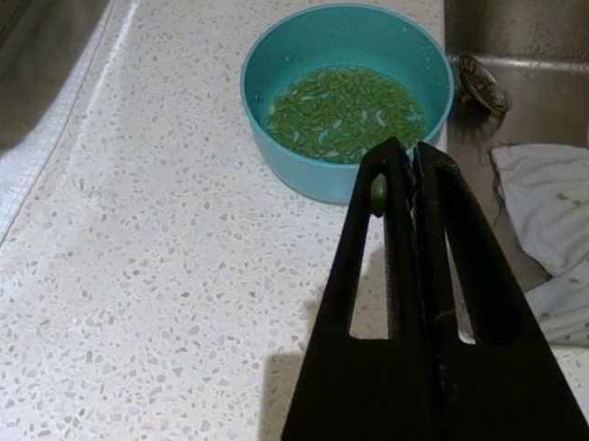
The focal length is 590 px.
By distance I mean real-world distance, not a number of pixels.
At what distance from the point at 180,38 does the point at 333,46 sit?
0.357 feet

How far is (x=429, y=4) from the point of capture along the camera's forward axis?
0.377 meters

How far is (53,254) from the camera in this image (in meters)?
0.314

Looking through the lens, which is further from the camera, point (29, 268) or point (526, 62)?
point (526, 62)

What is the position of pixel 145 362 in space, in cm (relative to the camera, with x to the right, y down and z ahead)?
(-6.7, 6.5, 28.5)

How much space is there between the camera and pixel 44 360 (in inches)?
11.36

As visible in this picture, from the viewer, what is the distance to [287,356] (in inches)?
11.11

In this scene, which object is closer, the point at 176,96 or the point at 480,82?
the point at 176,96

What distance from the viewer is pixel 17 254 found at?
0.315 m

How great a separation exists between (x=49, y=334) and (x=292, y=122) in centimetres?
15.6

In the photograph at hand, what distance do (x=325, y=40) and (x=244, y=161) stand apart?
3.16 inches

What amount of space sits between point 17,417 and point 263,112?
0.179 metres

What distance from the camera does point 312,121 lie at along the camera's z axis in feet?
1.025

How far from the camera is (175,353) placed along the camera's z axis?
286 millimetres

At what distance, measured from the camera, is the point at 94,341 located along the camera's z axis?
0.292m

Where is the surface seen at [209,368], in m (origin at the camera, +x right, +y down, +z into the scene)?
(-0.038, 0.067, 0.281)

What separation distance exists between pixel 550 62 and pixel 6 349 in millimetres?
549

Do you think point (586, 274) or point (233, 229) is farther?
point (586, 274)

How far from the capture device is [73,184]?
1.092ft

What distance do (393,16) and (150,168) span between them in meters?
0.156

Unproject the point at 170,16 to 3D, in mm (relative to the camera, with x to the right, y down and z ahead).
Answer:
(-79, -132, 382)
